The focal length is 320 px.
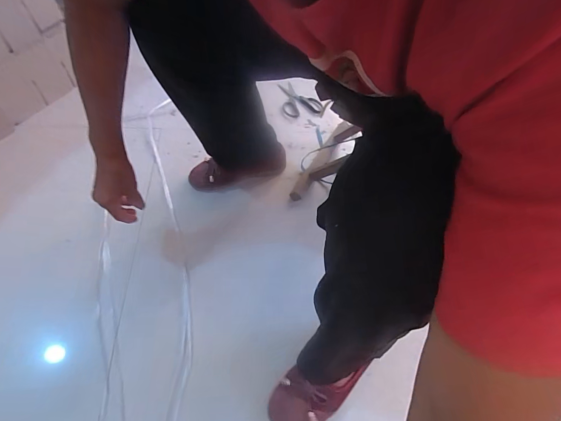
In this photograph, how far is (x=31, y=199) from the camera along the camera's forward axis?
0.766 meters

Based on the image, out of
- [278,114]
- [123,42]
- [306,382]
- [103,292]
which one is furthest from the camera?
[278,114]

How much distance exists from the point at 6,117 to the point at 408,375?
1052 millimetres

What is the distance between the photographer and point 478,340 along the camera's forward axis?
160 mm

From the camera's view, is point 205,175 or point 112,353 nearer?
point 112,353

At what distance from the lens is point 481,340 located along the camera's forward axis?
15.8 centimetres

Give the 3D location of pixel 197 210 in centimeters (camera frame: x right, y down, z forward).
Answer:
(-18.3, -0.1, 70.1)

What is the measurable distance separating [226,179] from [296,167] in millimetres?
199

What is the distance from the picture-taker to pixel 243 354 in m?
0.576

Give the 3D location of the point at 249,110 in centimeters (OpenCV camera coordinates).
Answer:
(-5.9, -18.9, 59.9)

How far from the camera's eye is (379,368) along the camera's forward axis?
22.19 inches

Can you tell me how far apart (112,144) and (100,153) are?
25 mm

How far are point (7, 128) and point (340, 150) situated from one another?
0.844 metres

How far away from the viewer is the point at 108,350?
529mm

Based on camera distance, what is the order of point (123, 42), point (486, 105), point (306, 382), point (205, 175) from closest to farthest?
1. point (486, 105)
2. point (123, 42)
3. point (306, 382)
4. point (205, 175)

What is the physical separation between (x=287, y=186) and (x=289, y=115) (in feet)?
0.876

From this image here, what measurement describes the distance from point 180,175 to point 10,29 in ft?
1.705

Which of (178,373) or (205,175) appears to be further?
(205,175)

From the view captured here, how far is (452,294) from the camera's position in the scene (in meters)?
0.170

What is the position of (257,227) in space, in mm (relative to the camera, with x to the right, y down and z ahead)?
(-51, 37, 719)

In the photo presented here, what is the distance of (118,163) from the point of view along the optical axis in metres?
0.492

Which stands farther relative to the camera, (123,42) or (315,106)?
(315,106)

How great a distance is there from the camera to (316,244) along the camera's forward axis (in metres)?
0.710
